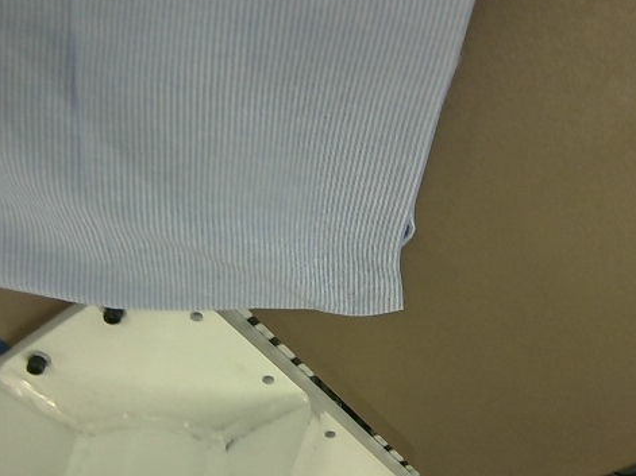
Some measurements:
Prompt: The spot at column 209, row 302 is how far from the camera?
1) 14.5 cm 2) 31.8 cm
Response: 2

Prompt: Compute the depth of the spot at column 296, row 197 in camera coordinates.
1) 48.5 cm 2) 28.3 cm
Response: 2

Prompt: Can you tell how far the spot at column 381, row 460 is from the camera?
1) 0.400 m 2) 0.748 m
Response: 1

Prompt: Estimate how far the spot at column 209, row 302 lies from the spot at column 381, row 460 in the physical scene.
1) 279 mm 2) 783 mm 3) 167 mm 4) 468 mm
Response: 3

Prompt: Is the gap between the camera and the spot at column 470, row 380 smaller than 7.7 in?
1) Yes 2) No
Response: 2

